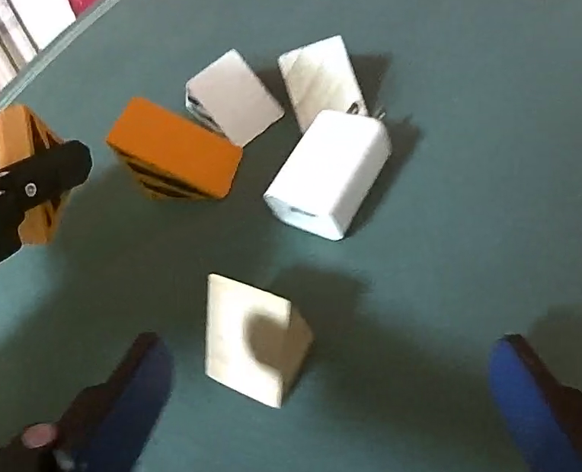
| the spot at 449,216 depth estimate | 16.2 cm. |
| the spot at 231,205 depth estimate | 19.7 cm. |
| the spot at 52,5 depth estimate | 138.7 cm. |
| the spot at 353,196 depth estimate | 16.3 cm. |
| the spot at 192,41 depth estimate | 29.9 cm. |
